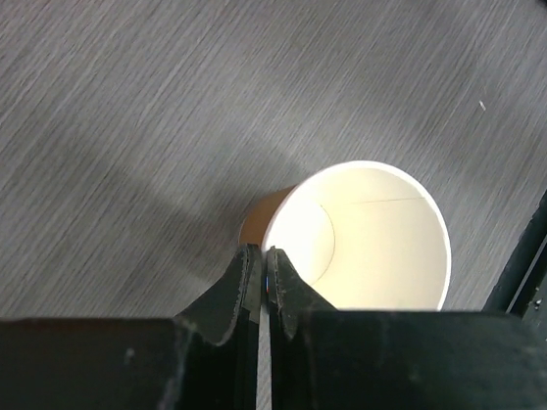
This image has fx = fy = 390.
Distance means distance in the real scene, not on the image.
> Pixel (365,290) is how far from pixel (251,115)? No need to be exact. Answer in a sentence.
That's roughly 5 inches.
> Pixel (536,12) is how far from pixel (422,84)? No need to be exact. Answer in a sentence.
That's roughly 5 inches.
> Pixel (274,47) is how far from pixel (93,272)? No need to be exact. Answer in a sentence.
That's roughly 7 inches.
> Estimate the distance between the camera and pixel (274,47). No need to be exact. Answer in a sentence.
I'd estimate 9 inches.
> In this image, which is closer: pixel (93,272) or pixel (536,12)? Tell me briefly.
Pixel (93,272), by the look of it.
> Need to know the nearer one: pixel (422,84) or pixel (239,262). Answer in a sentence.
Pixel (239,262) sits closer.
